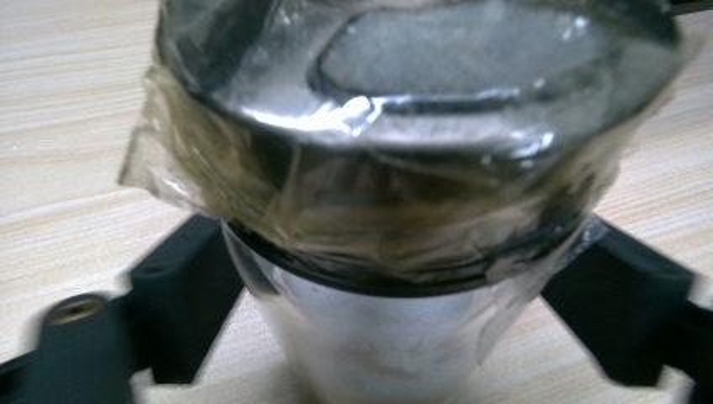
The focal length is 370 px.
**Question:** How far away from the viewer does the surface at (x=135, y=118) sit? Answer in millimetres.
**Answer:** Roughly 203 millimetres

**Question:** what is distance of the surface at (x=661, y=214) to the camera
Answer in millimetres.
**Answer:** Roughly 161 millimetres

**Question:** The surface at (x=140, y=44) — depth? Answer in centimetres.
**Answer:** Roughly 25.7 centimetres

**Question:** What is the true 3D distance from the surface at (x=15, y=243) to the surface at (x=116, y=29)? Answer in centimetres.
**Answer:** Roughly 19.3 centimetres

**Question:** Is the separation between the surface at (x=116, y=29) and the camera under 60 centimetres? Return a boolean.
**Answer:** True

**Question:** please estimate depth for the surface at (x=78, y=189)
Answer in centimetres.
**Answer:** Roughly 17.1 centimetres

